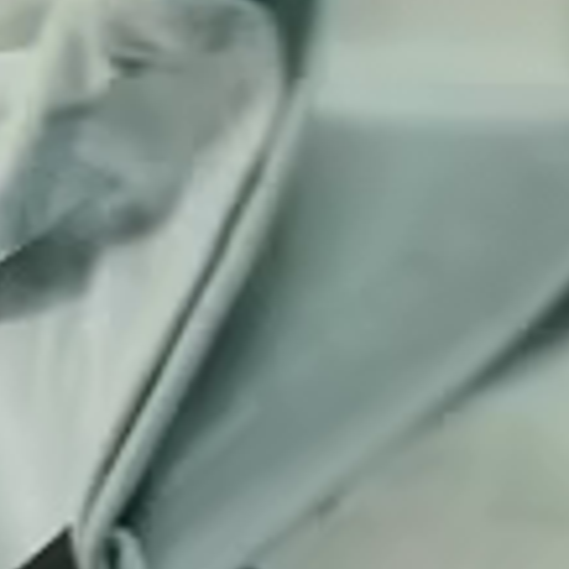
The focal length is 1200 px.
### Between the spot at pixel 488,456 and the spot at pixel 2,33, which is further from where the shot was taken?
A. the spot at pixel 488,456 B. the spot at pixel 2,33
B

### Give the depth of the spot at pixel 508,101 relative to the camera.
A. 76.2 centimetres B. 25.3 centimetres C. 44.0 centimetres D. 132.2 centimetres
B

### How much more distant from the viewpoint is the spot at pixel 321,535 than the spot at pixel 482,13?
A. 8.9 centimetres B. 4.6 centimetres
B

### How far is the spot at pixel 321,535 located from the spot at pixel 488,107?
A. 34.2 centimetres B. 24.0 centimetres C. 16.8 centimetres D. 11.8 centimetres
D

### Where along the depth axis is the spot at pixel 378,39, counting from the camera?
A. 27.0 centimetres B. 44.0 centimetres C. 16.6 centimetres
A

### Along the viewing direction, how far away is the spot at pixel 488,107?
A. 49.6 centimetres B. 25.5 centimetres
B

